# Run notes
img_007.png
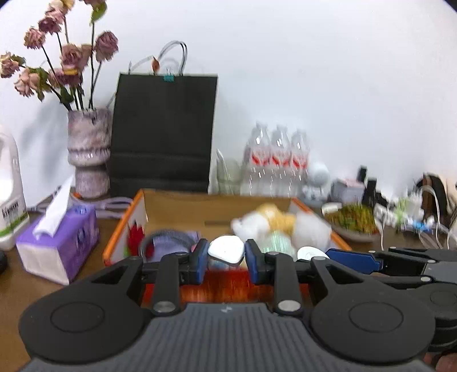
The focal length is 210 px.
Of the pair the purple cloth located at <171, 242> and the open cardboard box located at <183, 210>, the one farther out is the open cardboard box.
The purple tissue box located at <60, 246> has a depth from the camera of 8.2 inches.
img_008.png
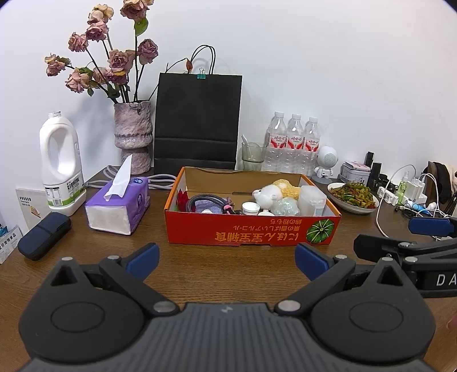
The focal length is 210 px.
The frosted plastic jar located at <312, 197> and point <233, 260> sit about 8.0 inches from each other.
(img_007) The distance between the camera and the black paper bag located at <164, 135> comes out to 18.8 inches.
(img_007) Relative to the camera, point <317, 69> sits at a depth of 22.1 inches.
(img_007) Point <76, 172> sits 19.0 inches from the camera.
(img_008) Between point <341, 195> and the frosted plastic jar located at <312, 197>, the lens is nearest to the frosted plastic jar located at <312, 197>.
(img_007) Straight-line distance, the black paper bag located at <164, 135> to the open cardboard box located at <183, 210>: 7.4 inches.
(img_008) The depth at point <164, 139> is 24.1 inches.
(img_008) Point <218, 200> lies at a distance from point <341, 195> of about 14.6 inches.
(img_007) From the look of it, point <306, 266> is 3.7 inches from the camera.
